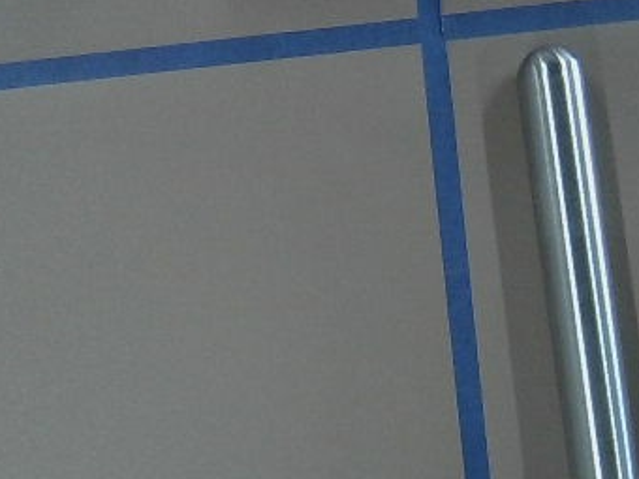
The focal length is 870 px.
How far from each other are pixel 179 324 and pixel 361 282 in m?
0.07

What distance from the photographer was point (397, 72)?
339mm

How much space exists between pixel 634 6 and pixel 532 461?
0.18 m

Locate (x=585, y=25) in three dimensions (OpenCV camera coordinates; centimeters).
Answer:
(10.2, -8.2, 33.9)

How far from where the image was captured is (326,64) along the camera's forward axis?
0.34 meters

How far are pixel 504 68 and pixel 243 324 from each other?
0.14m

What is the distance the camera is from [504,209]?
33.9 cm

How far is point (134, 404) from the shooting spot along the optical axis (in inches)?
13.33

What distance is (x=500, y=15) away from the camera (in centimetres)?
33.9

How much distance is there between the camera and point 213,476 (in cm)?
33.8

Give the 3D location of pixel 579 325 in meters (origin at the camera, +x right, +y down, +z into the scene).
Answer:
(0.096, 0.032, 0.322)

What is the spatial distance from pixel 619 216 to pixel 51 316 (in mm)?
223

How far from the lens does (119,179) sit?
0.34 metres

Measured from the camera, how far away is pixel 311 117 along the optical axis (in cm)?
33.9

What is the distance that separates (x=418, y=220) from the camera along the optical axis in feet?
1.11

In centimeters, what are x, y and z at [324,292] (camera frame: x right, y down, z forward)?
(0.2, 2.0, 33.9)

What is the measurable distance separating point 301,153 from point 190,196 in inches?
1.81

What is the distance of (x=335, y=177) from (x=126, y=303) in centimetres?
9.4
